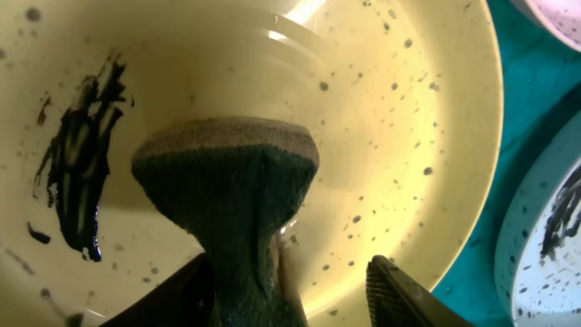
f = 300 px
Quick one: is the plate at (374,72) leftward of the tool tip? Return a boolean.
False
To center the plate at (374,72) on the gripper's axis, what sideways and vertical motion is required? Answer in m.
Right 0.029 metres, then up 0.056 metres
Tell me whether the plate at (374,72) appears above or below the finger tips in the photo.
Above
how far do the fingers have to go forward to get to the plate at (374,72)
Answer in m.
~0.035 metres
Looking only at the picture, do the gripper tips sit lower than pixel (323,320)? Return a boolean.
False
